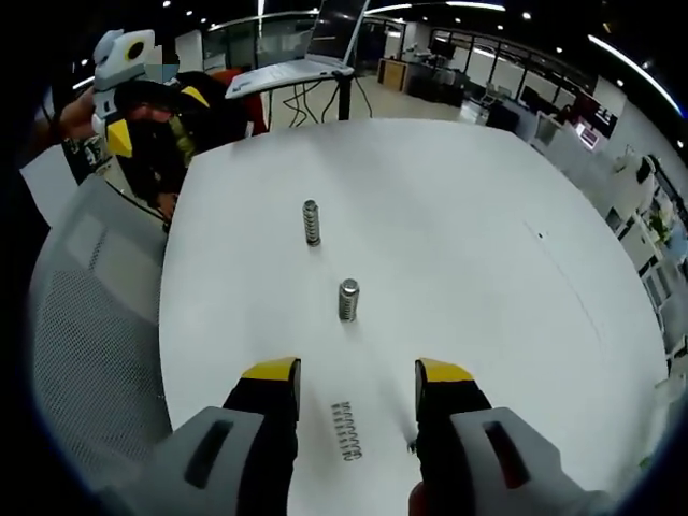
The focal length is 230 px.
The surface at 367,443 is at a depth of 5.6 inches.
As the crow flies, the surface at 367,443 to the surface at 211,331 is 7.1 inches.
The camera sees the surface at 409,280 at a depth of 9.5 inches.
The surface at 378,269 sits 9.7 inches from the camera.
The distance from the camera to the surface at 211,331 comes out to 7.5 inches.
Between the surface at 168,317 and the surface at 248,171, the lens is nearest to the surface at 168,317.
Along the camera's viewing axis, the surface at 267,301 is 8.5 inches out.
The 3D distance between the surface at 378,269 and the surface at 248,171 comes to 11.5 inches.
